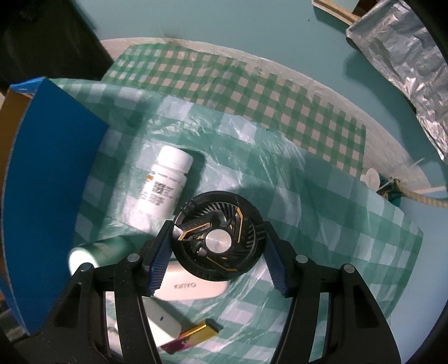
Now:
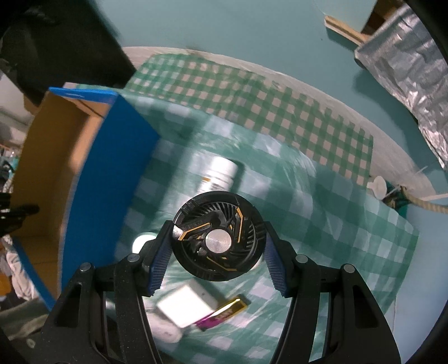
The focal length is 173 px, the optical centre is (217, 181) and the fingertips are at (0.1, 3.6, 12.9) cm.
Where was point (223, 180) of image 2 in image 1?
[168, 177]
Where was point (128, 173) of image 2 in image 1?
[69, 172]
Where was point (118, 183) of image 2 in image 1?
[57, 185]
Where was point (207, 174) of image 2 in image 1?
[152, 170]
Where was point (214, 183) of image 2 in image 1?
[158, 181]
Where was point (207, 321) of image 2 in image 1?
[173, 345]
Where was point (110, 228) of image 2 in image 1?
[57, 238]
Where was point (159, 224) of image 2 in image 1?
[107, 233]
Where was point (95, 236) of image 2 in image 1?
[41, 248]
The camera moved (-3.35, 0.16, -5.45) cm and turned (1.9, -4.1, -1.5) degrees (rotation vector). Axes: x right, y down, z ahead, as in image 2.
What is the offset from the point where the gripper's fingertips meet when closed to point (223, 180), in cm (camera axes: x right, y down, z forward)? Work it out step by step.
Same point in image 1: (168, 177)
Lens distortion: small
With the camera's turn undone = (168, 177) rotated by (-1.9, 4.1, 1.5) degrees = (181, 182)
Shift in x = 181 - 223 = -42 px
Pixels from centre = 181 - 217 = -36 px
Depth = (focal length * move right - pixels from centre * move ahead) / shift = (173 * (-3.35) - (-36) * (-5.45)) / (-42) = (-579.55 - 196.2) / (-42) = -775.75 / (-42) = 18.5 cm
Right of the camera = (x - centre x) * depth / focal length = (223 - 217) * 18.5 / 173 = 0.6 cm
Down from the camera = (y - centre y) * depth / focal length = (180 - 181) * 18.5 / 173 = -0.1 cm
From the fingertips = (right, down, depth) - fingertips = (0.6, -0.1, 18.5) - (0.1, 3.6, 12.9) = (0.5, -3.7, 5.6) cm
Between the fingers? no
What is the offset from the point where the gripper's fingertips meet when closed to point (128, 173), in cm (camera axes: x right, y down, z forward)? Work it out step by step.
Same point in image 1: (69, 172)
Lens distortion: too large to triangulate
Estimated depth: about 19.4 cm
Right of the camera: about -10.9 cm
Down from the camera: about -1.0 cm
From the fingertips = (right, down, depth) - fingertips = (-10.9, -1.0, 19.4) - (0.1, 3.6, 12.9) = (-11.0, -4.6, 6.5) cm
Between the fingers? no
